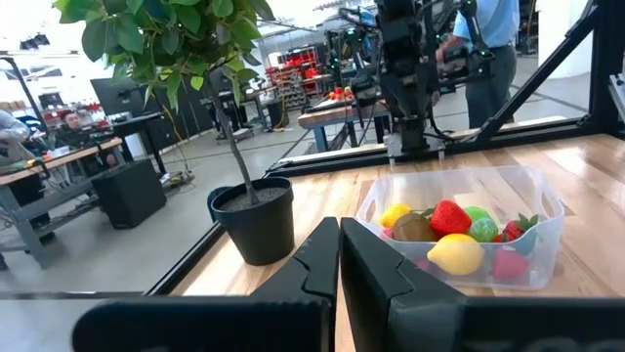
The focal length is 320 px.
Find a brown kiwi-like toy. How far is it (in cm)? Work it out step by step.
Location: (413, 230)
Edge pixels: (394, 227), (430, 227)
Span in the image = 430 - 394 = 36 px
Physical span: about 4.1 cm
Distance = focal length * physical span / span in the image = 320 * 4.1 / 36 = 36.4 cm
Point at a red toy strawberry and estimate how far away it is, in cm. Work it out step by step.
Location: (450, 221)
Edge pixels: (431, 218), (469, 218)
Span in the image = 469 - 431 = 38 px
Physical span: about 4.0 cm
Distance = focal length * physical span / span in the image = 320 * 4.0 / 38 = 33.7 cm
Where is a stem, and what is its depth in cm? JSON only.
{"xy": [229, 132], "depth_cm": 43.1}
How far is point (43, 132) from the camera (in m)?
3.08
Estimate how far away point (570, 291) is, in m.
0.29
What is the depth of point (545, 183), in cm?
32.8
